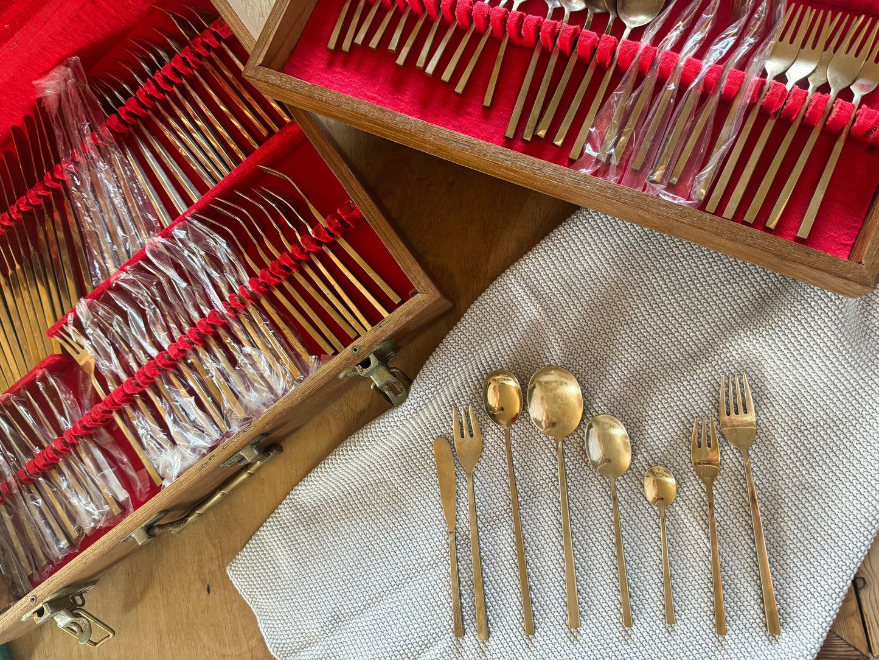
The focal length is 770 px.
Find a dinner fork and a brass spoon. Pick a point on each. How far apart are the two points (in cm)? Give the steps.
Dinner fork: at (744, 440), depth ~ 55.4 cm
Brass spoon: at (507, 416), depth ~ 59.0 cm
Difference in the image plane ~ 16.7 cm
Depth difference = 59.0 - 55.4 = 3.6 cm
Total distance = sqrt(difference in the image plane**2 + depth difference**2) = sqrt(16.7**2 + 3.6**2) = 17.1 cm
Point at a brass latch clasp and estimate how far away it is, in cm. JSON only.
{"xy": [72, 615], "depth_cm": 62.5}
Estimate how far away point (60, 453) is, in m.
0.644
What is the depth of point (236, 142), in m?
0.657
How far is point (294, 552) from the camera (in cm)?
63.8
